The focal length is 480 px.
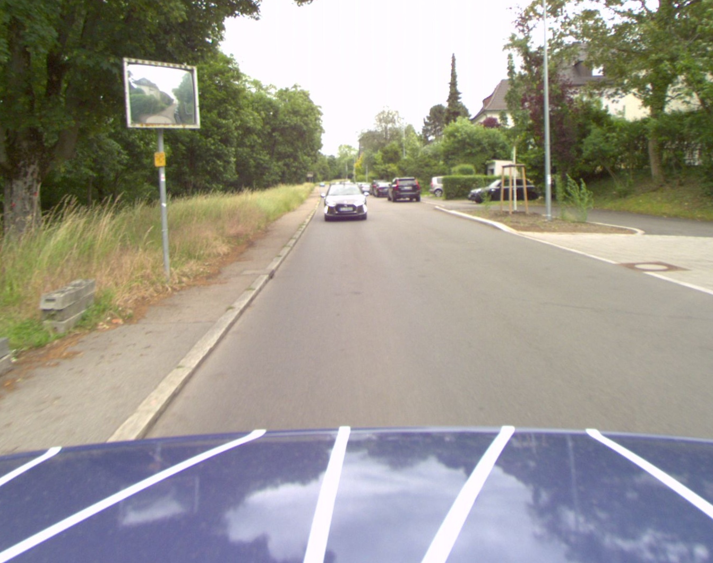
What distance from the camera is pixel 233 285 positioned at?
7.81m

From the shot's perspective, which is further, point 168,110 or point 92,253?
point 92,253

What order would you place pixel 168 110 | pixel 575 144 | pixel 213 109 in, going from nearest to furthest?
pixel 168 110 → pixel 575 144 → pixel 213 109

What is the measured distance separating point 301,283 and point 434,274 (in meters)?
2.31

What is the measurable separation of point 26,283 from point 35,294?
2.76 ft

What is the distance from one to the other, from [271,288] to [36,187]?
591cm

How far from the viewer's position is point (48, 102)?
32.4ft

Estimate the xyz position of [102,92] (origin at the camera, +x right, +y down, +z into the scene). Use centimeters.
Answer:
(-499, -365, 877)

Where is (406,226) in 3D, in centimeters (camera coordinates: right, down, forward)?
(168, -196, 1691)

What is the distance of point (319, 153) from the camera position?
158 ft

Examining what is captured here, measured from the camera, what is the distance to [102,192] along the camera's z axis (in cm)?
2619

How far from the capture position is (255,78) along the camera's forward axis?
68.9 meters

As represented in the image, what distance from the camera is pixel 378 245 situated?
12341 millimetres

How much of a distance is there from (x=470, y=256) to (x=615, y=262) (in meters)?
2.68

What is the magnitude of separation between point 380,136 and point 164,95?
63.0 meters

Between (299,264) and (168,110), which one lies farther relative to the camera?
(299,264)

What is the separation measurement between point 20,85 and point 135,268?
437cm

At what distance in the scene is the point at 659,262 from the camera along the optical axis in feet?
29.3

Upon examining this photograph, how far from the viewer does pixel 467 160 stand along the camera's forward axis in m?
39.3

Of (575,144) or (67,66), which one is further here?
(575,144)

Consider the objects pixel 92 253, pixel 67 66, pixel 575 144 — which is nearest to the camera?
pixel 92 253

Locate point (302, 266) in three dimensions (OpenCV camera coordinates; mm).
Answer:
(-1121, -341, 9838)

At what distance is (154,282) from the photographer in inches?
273
